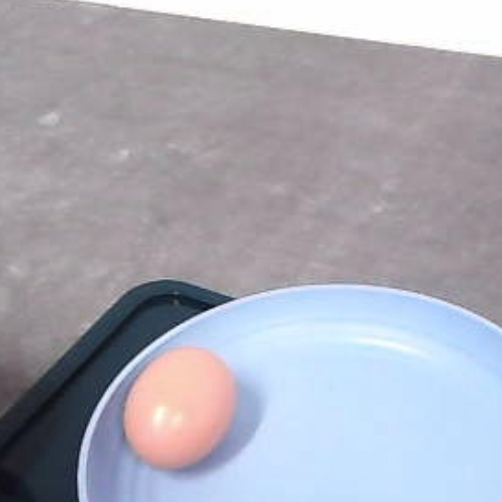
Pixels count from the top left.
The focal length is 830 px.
Query: Would a 12 cm slot accommodate the small pinkish-brown egg widthwise? (yes/no)
Result: yes
Query: Need depth of the small pinkish-brown egg from the camera.
Result: 33.1 cm
